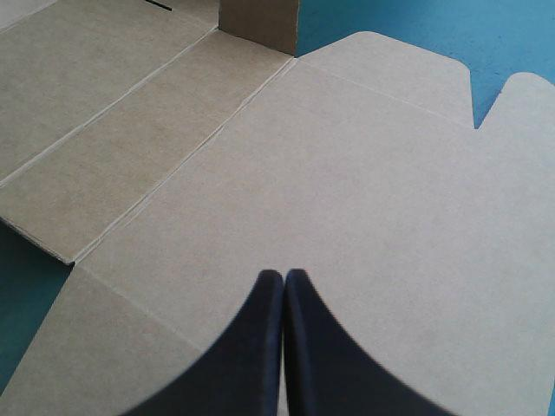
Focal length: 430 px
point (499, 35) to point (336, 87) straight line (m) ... 0.213
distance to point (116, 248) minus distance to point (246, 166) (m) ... -0.052
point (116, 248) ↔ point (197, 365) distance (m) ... 0.235
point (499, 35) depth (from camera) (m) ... 0.478
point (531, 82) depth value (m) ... 0.429
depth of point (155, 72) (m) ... 0.407
